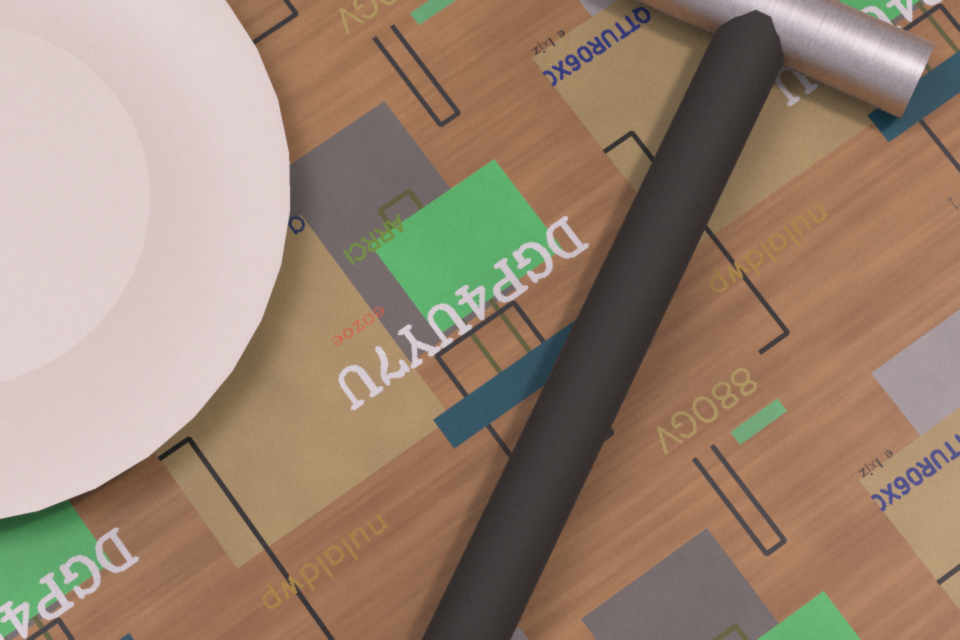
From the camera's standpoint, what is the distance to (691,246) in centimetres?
85.1

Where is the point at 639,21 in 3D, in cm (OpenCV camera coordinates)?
(5.4, -10.0, 89.1)

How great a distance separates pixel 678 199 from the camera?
84.8cm

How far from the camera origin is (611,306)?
0.839 m

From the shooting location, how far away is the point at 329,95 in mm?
884

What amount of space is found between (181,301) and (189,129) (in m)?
0.059

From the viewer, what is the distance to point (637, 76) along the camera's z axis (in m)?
0.886

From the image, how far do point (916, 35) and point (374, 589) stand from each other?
253mm

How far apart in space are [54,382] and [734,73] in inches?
9.49

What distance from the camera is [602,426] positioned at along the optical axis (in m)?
0.834

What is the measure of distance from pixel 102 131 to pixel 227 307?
0.253ft

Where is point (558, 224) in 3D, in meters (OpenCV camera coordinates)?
(0.026, -0.031, 0.872)

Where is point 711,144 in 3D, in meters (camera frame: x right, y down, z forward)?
(0.075, -0.057, 0.853)

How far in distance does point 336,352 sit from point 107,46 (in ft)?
0.423

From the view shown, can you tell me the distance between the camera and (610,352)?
2.739 feet

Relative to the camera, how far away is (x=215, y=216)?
0.861 meters

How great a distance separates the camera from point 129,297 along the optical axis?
2.820 ft

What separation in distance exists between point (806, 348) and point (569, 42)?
0.428 feet
